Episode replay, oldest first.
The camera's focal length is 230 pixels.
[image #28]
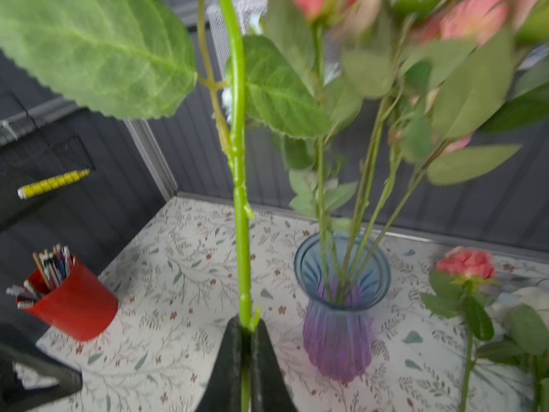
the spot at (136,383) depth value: 399 mm
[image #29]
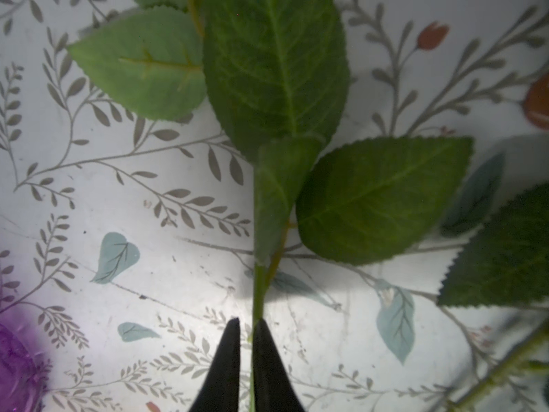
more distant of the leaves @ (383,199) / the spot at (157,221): The spot at (157,221)
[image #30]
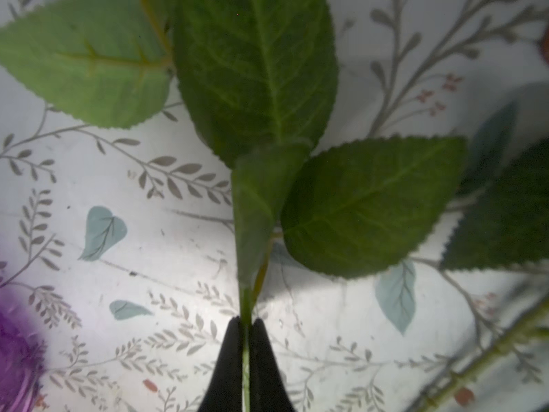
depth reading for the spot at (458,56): 76 mm
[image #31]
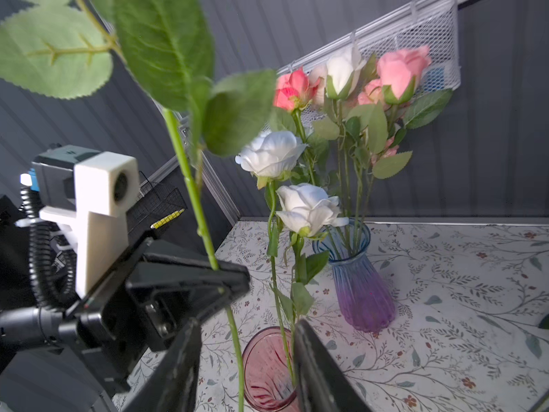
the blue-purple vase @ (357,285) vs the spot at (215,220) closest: The blue-purple vase @ (357,285)
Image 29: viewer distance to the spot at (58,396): 127 mm
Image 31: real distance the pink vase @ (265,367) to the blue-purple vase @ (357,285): 210 mm
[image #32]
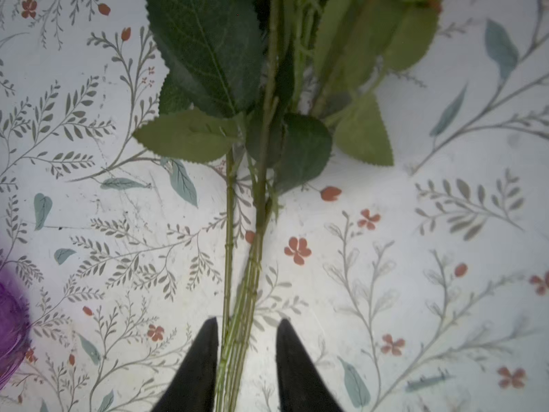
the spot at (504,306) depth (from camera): 146 mm
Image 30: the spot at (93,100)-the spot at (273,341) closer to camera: The spot at (93,100)
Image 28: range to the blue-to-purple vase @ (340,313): 239 mm
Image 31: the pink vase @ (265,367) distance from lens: 354 mm
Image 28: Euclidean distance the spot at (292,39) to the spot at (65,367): 293 mm
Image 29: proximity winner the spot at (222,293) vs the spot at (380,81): The spot at (380,81)
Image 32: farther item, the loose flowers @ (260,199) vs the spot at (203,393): The loose flowers @ (260,199)
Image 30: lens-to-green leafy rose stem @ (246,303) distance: 88 mm
